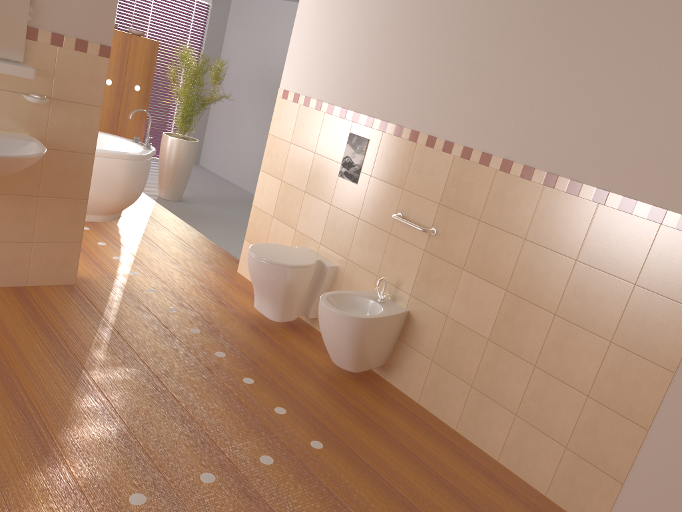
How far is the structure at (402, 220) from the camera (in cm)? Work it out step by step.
Edge pixels: (393, 214), (436, 233)
Physical span ≈ 25.9 cm
Apparent span = √((436 - 393)² + (233 - 214)²) = 47 px
Focal length ≈ 590 px
Distance from the camera = focal length × physical span / apparent span = 590 × 25.9 / 47 = 325.1 cm
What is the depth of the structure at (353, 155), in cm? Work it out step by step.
Edge pixels: (359, 136), (347, 180)
Physical span ≈ 28.0 cm
Apparent span = √((359 - 347)² + (180 - 136)²) = 46 px
Distance from the camera = focal length × physical span / apparent span = 590 × 28.0 / 46 = 359.1 cm
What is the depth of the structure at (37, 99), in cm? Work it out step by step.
Edge pixels: (23, 96), (49, 100)
Physical span ≈ 13.1 cm
Apparent span = √((49 - 23)² + (100 - 96)²) = 26 px
Distance from the camera = focal length × physical span / apparent span = 590 × 13.1 / 26 = 297.3 cm
